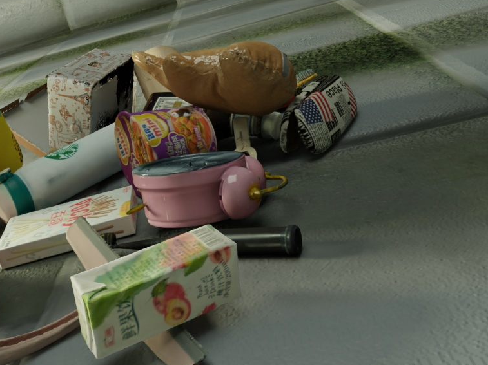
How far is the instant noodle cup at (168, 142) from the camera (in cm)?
72.9
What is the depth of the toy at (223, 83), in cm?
74.7
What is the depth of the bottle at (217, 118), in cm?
81.5
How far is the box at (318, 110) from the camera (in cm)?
73.6
